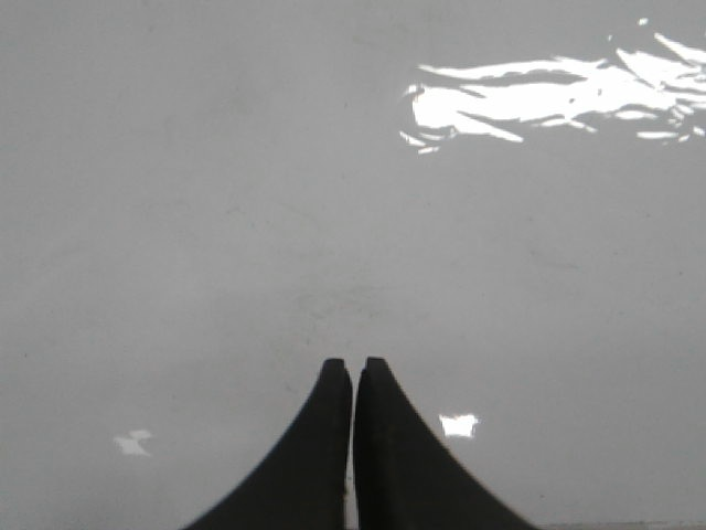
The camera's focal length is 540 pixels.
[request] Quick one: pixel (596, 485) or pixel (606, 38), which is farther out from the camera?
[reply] pixel (606, 38)
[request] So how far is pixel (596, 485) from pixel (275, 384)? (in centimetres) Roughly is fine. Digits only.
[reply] 11
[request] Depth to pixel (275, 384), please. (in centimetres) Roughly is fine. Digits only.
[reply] 19
